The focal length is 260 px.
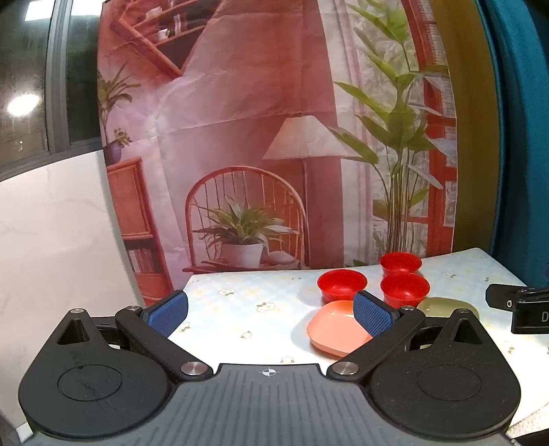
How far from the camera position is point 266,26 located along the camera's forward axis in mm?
583

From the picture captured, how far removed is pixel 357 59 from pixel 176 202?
29.23 inches

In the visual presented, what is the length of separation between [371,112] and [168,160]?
657mm

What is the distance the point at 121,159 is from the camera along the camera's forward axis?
0.810 meters

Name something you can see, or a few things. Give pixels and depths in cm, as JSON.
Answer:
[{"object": "green plate", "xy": [442, 307], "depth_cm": 45.0}, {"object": "red bowls", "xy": [341, 284], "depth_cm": 61.2}, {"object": "white wall", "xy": [51, 240], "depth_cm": 75.7}, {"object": "pink plate", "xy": [334, 329], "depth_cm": 48.7}]

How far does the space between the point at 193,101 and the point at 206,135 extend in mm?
125

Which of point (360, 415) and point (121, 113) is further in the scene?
point (121, 113)

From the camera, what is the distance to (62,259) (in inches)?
31.64

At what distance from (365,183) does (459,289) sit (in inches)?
16.10

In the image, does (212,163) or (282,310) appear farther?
(212,163)

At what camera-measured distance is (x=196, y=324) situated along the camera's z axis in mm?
562

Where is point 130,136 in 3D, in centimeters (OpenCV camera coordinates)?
(-49.4, -34.3, 77.4)

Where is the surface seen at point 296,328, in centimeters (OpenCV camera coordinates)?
(6.0, 20.5, 51.9)

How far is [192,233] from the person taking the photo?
876 millimetres

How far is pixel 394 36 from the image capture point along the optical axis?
0.527 meters

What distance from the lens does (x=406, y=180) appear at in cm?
68.4

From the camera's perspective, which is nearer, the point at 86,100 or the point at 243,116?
the point at 243,116

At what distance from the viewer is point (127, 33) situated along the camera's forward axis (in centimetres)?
62.5
